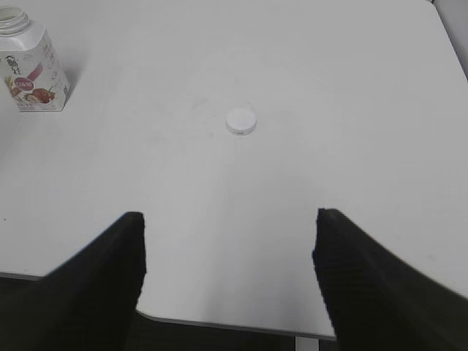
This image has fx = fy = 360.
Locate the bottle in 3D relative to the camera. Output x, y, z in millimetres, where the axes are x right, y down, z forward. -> (-225, -102, 400)
